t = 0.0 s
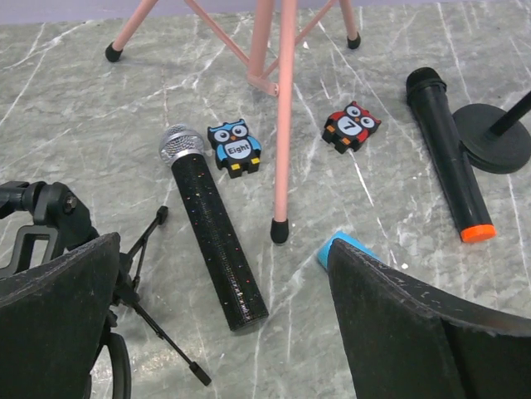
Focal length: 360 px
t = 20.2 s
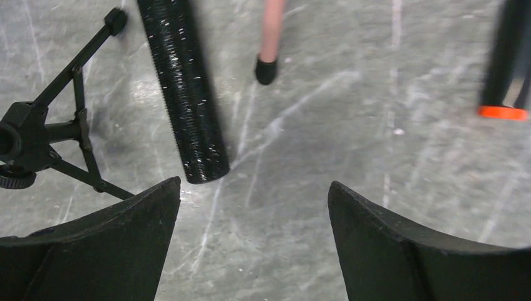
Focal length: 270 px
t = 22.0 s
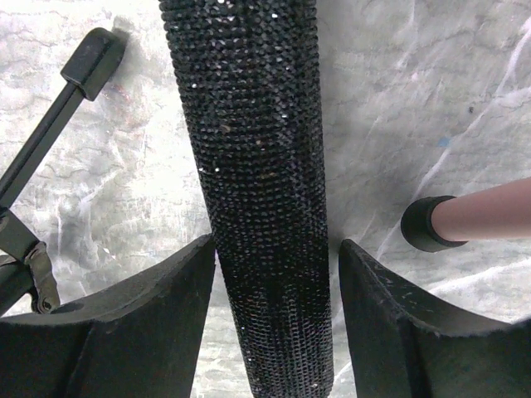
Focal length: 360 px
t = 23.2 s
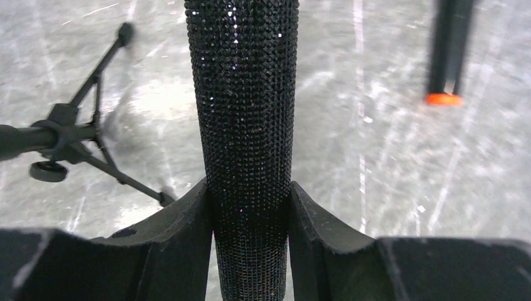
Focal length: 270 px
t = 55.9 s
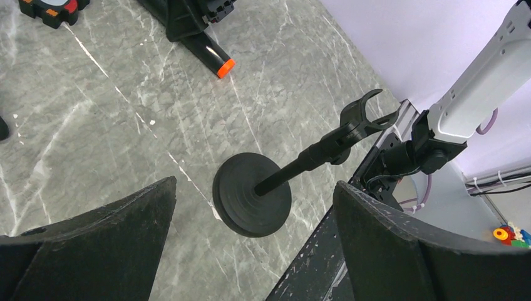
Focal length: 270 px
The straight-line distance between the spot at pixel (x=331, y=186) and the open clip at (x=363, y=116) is 24 cm.
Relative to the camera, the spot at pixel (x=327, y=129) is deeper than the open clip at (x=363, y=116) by 28 cm.
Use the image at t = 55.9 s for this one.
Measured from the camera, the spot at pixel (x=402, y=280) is 7 cm away.
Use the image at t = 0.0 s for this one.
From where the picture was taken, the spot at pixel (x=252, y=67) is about 38 cm away.
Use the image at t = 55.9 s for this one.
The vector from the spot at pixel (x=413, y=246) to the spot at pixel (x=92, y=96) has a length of 35 cm.
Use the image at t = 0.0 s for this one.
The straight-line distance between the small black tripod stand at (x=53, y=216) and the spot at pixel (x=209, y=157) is 24 cm.
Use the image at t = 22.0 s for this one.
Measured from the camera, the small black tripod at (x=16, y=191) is 11 cm away.
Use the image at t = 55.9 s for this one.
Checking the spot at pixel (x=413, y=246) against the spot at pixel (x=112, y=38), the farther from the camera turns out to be the spot at pixel (x=112, y=38).
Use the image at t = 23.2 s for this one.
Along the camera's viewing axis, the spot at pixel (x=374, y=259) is 3 cm out.
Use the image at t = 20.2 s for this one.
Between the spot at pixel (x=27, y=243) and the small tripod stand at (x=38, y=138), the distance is 15 cm.
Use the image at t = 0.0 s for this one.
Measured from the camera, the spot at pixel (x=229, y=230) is 36 cm away.
